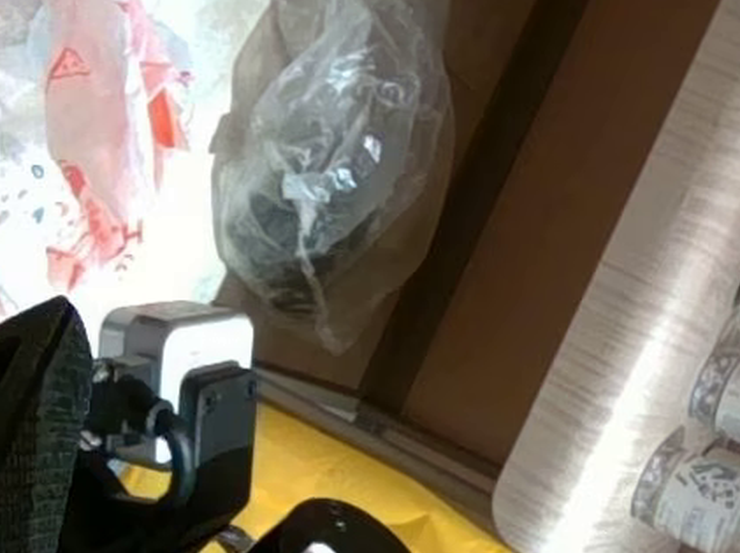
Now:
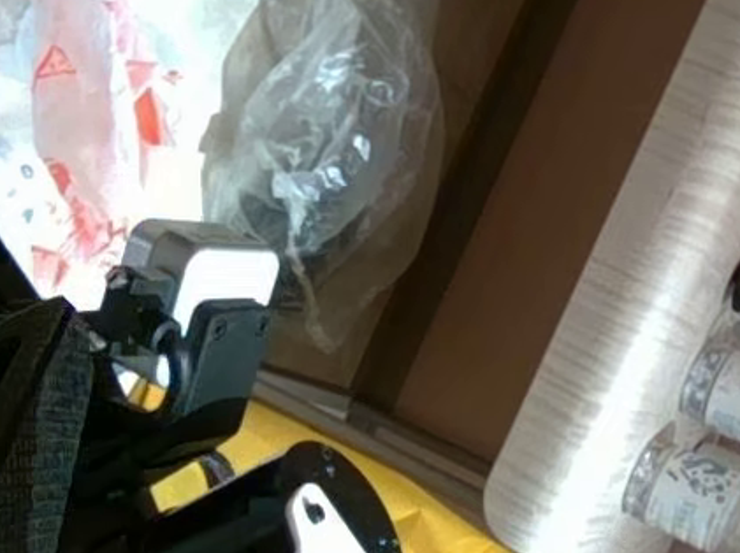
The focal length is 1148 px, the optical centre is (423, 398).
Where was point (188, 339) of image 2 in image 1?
moved
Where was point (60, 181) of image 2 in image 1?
[74, 183]
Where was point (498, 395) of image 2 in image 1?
[505, 397]
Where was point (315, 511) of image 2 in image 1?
moved
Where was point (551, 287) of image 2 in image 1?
[559, 289]
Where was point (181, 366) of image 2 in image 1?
moved
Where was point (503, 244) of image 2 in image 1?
[511, 246]
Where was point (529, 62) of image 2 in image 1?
[539, 63]
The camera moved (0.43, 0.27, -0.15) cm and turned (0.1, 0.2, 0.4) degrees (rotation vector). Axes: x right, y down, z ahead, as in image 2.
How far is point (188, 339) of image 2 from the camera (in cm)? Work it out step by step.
Same point in image 1: it moved, so can't triangulate
Depth by eye ≈ 32.7 cm
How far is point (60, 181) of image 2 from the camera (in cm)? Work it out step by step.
Same point in image 1: (74, 183)
Lens distortion: small
Corrected for the turn = (74, 183) rotated by (-0.1, -0.2, -0.4) degrees = (68, 187)
Disparity in x = 68 - 60 = 8 px, too small to triangulate
Depth by eye ≈ 51.5 cm
